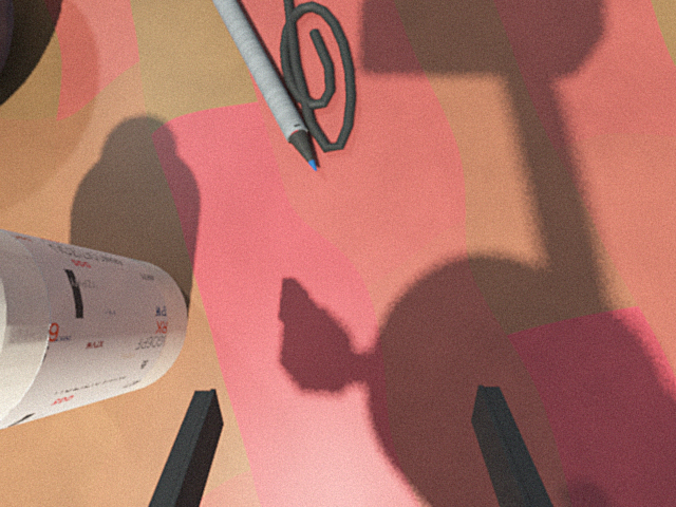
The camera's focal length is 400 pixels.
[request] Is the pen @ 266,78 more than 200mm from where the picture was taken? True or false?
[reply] False
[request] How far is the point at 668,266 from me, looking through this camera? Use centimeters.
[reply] 14.2cm or so.
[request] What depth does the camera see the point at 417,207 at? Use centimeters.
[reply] Depth: 15.6cm.
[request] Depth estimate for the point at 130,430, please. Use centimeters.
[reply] Roughly 15.7cm.
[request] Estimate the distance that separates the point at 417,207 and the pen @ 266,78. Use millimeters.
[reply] My estimate is 80mm.
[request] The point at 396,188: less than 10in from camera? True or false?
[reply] True
